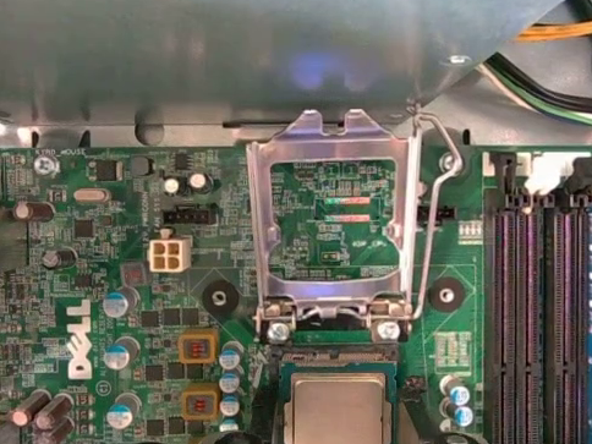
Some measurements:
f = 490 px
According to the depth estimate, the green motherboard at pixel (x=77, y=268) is 6.3 inches from the camera.
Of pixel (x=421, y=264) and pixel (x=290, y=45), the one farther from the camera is pixel (x=421, y=264).
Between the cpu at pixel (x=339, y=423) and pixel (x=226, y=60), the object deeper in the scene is the cpu at pixel (x=339, y=423).
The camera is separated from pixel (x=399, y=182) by 5.4 inches.
